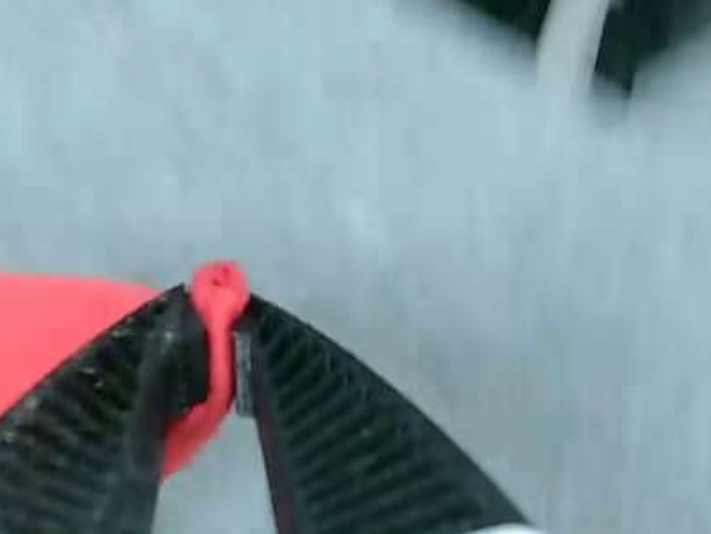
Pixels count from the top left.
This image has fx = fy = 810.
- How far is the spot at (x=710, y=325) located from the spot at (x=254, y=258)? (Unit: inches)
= 7.8
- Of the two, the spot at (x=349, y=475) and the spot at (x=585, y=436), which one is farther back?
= spot at (x=585, y=436)
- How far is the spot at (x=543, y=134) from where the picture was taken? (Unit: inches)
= 14.1
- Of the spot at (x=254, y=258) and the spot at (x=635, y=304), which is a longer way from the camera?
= spot at (x=635, y=304)
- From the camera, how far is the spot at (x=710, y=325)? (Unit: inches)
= 14.3
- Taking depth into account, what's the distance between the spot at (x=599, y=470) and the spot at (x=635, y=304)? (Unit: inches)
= 2.8
